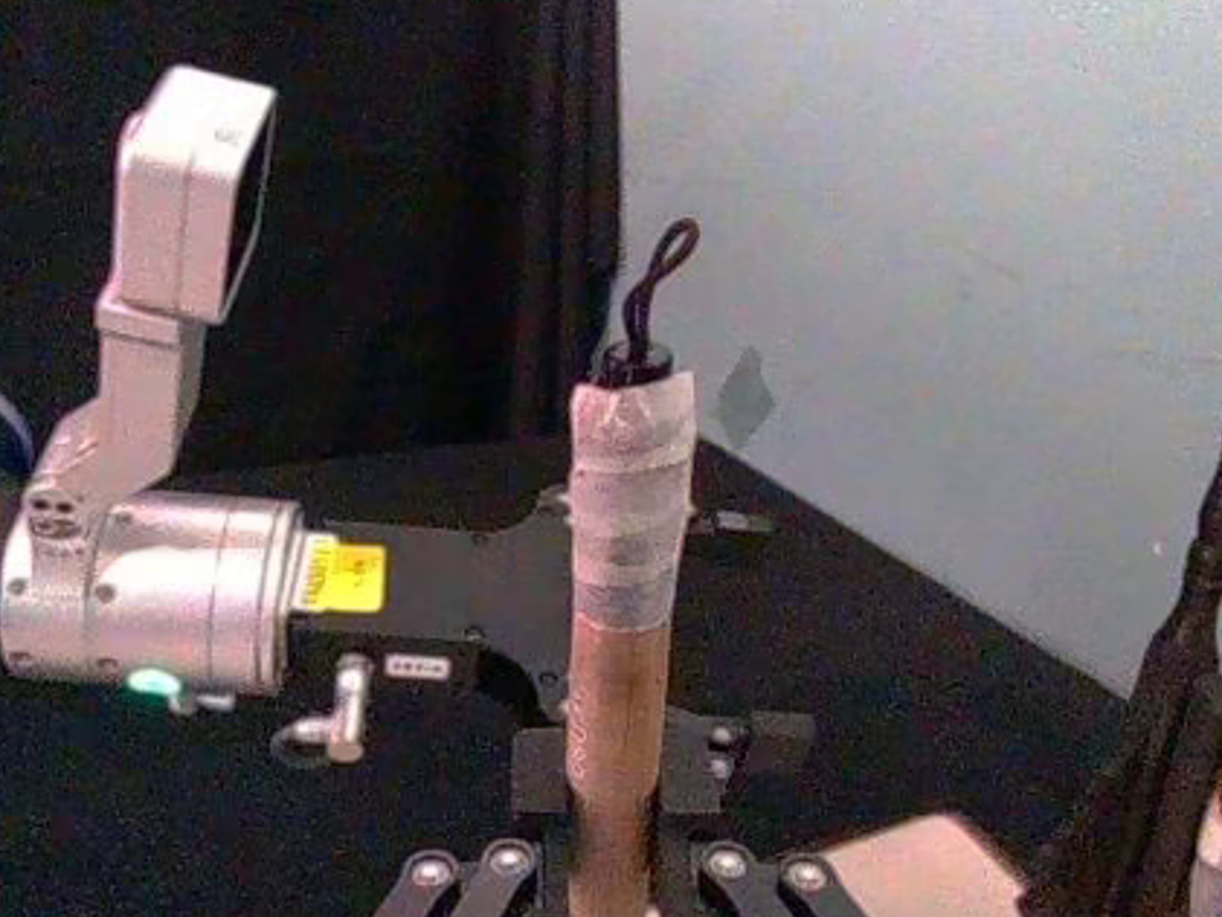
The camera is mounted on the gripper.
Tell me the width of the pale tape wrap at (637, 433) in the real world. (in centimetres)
1.3 cm
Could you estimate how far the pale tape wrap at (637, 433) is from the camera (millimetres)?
116 mm
